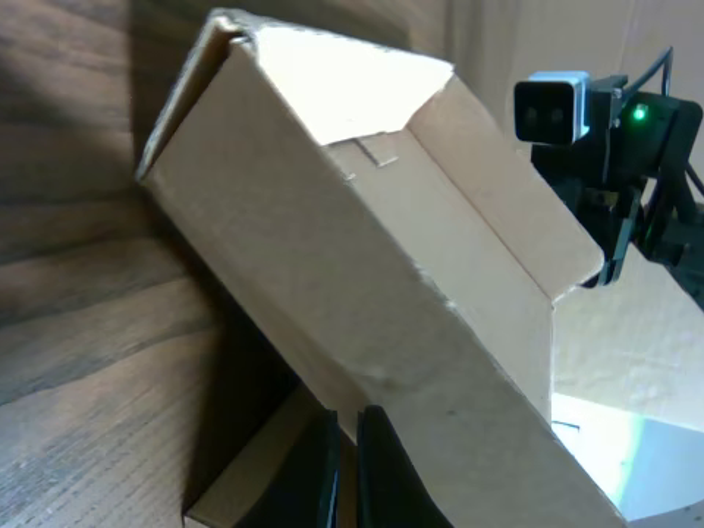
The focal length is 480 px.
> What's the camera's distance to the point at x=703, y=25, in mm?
699 millimeters.
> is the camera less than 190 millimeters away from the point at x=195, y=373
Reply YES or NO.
YES.
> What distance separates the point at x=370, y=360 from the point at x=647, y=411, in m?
1.063 meters.
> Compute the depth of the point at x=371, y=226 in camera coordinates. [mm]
91 millimeters.
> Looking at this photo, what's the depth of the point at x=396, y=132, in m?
0.240 meters.
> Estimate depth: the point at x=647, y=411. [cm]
94.8 centimeters.
